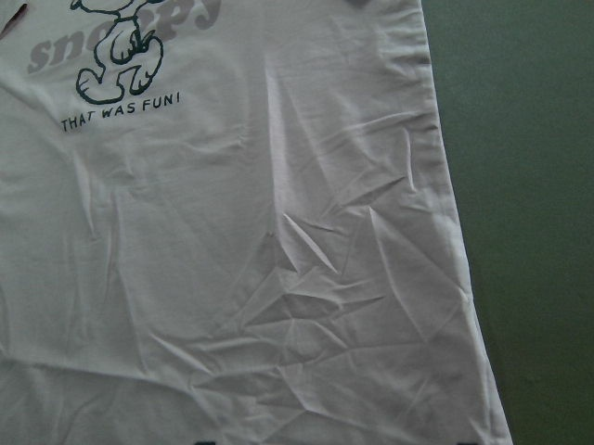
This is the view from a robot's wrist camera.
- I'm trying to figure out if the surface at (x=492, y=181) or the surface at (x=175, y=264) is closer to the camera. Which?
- The surface at (x=492, y=181).
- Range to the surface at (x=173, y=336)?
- Around 0.275 m.
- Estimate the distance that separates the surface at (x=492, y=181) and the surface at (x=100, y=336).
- Around 0.270 m.
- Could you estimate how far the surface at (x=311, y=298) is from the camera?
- Around 0.257 m.
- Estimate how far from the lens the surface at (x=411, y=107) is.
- Around 0.279 m.
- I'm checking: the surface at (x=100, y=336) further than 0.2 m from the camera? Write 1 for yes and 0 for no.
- 1
